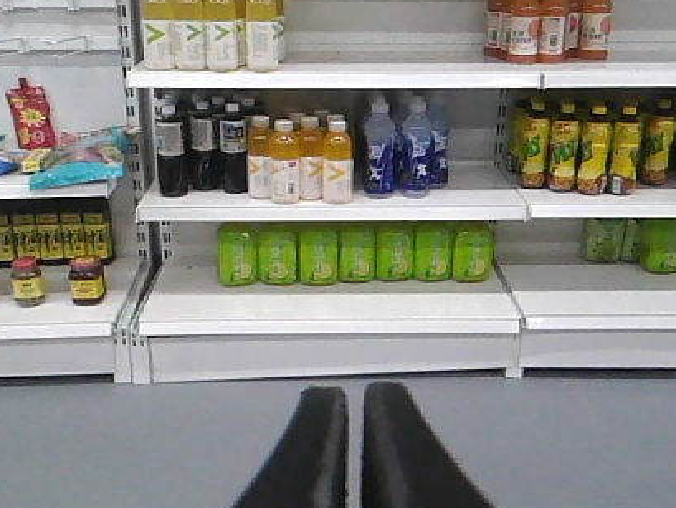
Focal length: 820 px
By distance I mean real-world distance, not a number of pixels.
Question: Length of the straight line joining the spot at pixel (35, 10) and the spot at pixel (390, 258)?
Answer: 103.6 centimetres

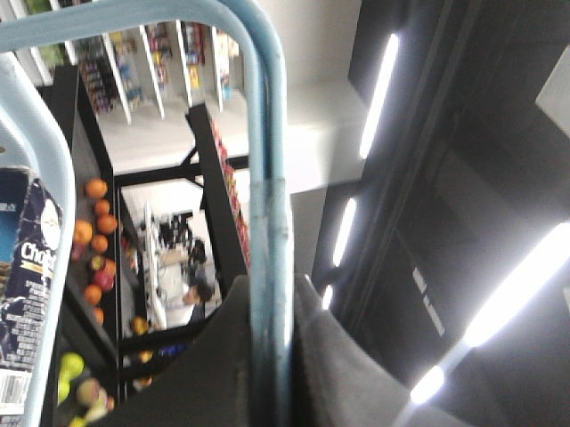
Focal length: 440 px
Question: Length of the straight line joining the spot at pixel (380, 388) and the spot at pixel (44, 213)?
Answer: 23.8 centimetres

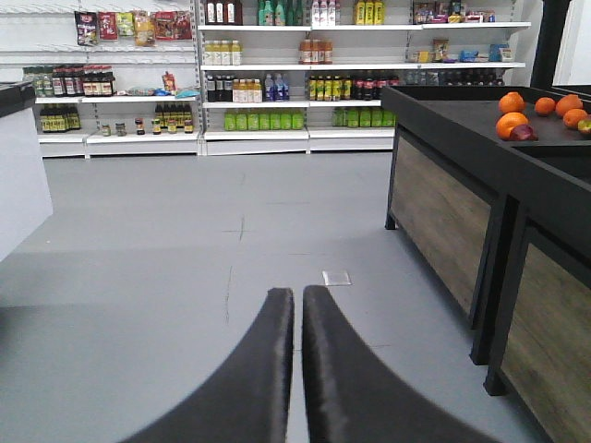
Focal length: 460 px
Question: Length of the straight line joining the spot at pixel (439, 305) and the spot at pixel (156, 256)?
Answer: 132.7 centimetres

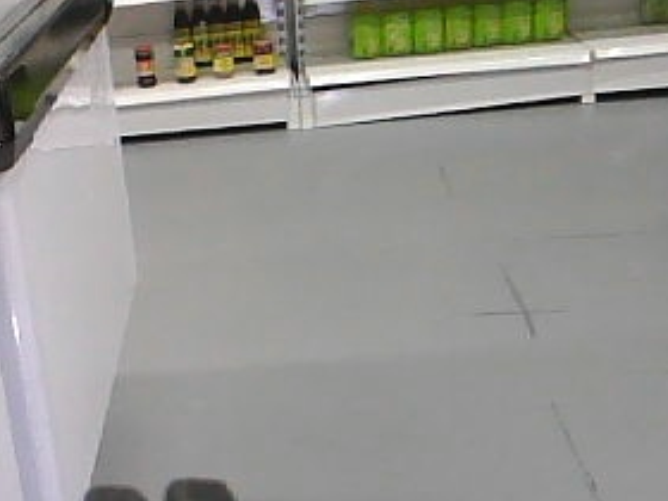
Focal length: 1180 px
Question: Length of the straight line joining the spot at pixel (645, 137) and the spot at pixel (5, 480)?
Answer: 297.1 centimetres

